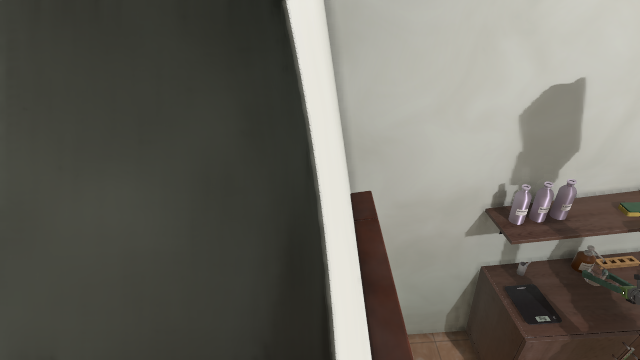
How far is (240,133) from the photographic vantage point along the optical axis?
0.315 m

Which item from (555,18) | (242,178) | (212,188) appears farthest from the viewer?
(555,18)

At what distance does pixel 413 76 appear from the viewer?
1.041 m

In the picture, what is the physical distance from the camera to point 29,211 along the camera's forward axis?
100 mm

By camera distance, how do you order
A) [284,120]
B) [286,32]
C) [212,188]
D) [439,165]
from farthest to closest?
[439,165] > [286,32] > [284,120] > [212,188]

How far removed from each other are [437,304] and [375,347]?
2.004m

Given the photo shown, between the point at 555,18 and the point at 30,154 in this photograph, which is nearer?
the point at 30,154

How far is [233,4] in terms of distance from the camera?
0.353 meters

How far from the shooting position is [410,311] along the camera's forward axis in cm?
195.4

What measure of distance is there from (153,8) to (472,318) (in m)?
2.404

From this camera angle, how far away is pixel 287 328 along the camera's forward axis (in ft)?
1.282

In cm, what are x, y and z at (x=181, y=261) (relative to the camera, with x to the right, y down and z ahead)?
(-9.6, 5.6, 18.0)

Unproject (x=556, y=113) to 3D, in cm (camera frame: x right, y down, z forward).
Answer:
(101.1, -28.4, 111.2)

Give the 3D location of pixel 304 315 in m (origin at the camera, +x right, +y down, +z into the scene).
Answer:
(-0.030, 0.264, 0.506)

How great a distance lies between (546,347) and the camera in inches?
51.45

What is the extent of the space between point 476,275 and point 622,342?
64.8 cm

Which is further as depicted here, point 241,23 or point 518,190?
point 518,190

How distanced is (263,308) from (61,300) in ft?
0.765

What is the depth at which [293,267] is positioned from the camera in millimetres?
474

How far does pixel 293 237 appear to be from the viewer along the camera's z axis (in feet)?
1.656

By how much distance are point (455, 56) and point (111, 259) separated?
118.7 cm

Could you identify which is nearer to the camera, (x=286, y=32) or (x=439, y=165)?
(x=286, y=32)

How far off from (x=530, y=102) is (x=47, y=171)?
4.701 ft
